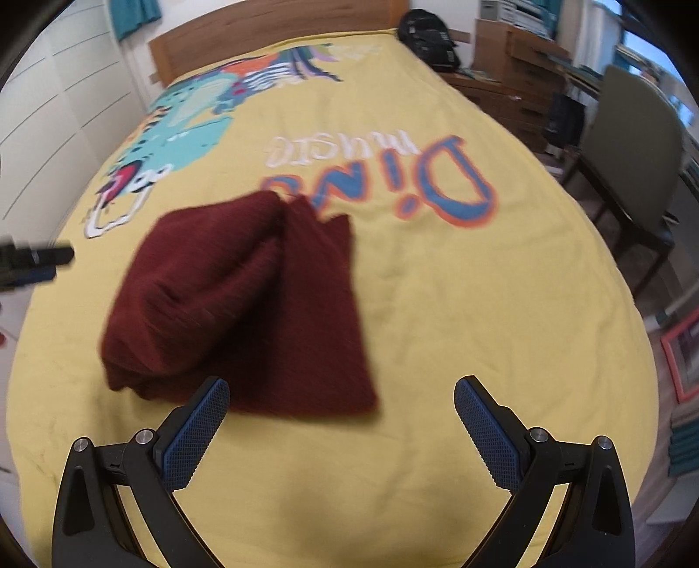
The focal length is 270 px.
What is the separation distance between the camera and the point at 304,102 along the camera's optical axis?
57.9cm

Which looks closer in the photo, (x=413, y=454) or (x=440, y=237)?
(x=413, y=454)

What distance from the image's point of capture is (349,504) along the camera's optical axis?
18.0cm

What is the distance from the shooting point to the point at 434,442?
199mm

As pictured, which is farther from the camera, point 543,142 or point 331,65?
point 543,142

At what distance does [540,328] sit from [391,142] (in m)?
0.392

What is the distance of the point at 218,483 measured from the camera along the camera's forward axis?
19.1cm

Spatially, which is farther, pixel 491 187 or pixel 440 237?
pixel 491 187

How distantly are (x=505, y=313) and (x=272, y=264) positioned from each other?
237 mm

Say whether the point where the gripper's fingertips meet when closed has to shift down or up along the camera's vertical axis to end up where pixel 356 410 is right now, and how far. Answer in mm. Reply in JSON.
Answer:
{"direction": "down", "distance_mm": 56}

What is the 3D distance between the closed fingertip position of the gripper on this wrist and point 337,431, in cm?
11.2

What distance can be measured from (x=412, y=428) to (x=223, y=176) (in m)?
0.476

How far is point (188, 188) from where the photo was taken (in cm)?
41.2

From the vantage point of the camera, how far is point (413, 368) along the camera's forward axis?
23.2 cm

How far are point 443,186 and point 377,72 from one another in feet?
2.539

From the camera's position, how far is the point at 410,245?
0.298m

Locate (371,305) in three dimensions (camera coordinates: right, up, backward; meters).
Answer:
(0.026, -0.006, -0.266)

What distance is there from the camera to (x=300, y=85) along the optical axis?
691 mm

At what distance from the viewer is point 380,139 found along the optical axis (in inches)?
17.16

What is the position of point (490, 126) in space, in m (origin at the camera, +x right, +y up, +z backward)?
(0.345, 0.410, -0.478)

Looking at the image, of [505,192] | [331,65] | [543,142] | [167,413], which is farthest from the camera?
[543,142]

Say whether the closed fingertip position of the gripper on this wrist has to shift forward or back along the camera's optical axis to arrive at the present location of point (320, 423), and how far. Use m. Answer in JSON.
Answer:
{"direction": "forward", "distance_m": 0.087}

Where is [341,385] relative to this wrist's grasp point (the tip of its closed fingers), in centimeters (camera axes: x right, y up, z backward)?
(-0.4, -3.6, -9.1)

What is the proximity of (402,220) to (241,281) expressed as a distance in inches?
7.96

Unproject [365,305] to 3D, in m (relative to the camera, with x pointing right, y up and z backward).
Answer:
(0.019, -0.006, -0.266)

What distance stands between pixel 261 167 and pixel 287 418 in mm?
394

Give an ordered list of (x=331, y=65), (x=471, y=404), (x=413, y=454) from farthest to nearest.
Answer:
(x=331, y=65) > (x=413, y=454) > (x=471, y=404)
